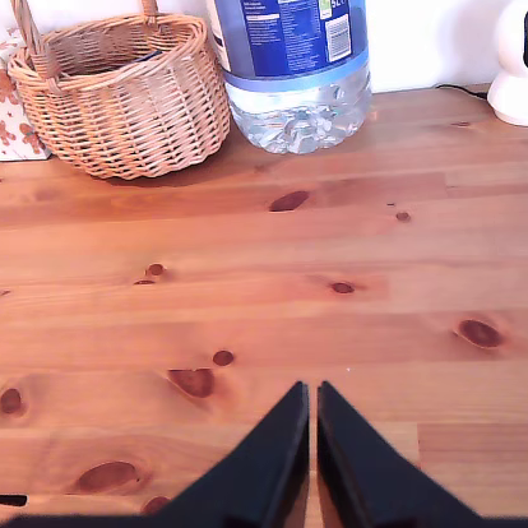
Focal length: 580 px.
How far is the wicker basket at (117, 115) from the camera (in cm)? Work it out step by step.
Physical span ≈ 20.4 cm
Opposite edges: (10, 76), (217, 67)
Span in the image = √((217 - 10)² + (76 - 67)²) = 207 px
Distance = focal length × physical span / span in the image = 580 × 20.4 / 207 = 57.2 cm
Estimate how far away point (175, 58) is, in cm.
55.2
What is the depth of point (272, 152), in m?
0.640
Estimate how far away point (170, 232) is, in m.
0.547
